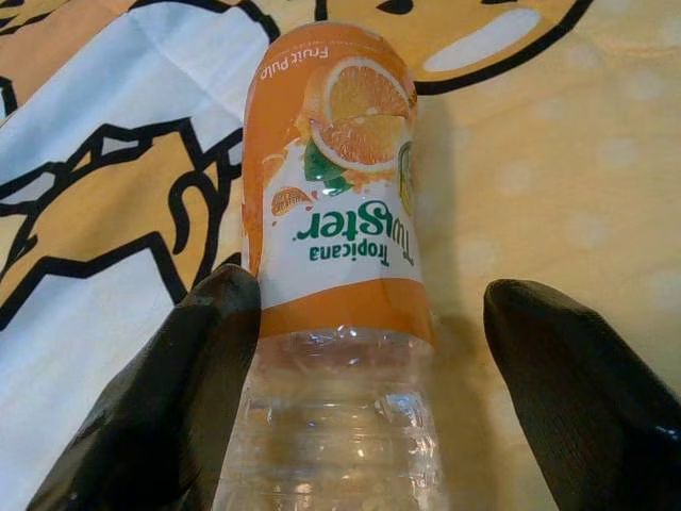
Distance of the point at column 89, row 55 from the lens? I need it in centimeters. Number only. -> 21.4
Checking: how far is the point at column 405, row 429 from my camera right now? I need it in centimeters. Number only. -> 9.4
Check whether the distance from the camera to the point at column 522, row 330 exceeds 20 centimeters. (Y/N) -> N
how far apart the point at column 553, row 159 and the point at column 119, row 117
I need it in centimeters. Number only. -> 18.6
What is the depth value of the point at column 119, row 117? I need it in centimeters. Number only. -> 20.2
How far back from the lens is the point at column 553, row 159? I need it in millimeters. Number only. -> 134
